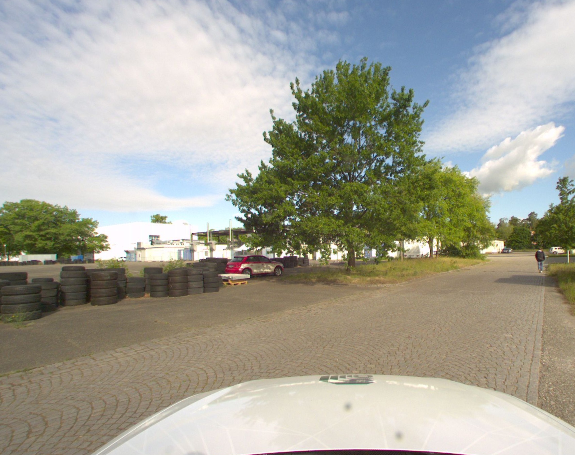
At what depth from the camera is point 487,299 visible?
884 centimetres

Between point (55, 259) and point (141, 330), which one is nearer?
point (141, 330)

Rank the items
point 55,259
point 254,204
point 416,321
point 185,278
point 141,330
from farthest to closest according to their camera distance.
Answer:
point 55,259 → point 254,204 → point 185,278 → point 141,330 → point 416,321

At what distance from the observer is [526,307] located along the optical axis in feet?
23.9

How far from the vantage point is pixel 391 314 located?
24.4ft

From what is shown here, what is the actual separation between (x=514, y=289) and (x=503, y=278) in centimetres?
521

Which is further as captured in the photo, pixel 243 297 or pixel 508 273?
pixel 508 273

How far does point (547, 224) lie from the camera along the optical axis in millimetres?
52266

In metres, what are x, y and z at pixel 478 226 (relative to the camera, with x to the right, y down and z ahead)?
(23.49, -0.18, 36.92)

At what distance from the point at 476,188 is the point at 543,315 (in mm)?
27710

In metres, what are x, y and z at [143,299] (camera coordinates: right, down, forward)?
(-4.89, 2.49, 12.27)

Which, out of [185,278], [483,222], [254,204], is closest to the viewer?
[185,278]

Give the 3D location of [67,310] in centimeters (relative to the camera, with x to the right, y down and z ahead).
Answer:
(-587, 229, 993)

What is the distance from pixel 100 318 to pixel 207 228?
7531cm

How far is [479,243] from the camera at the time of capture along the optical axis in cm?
3443

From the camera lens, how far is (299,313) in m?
8.37

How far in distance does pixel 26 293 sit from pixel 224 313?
14.9 ft

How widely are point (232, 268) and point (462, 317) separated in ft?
51.0

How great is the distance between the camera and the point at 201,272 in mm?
13864

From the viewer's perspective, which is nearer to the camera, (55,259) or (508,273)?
(508,273)

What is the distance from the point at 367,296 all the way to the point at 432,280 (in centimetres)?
688

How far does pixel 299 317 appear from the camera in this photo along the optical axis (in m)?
7.80

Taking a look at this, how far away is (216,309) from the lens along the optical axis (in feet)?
30.9
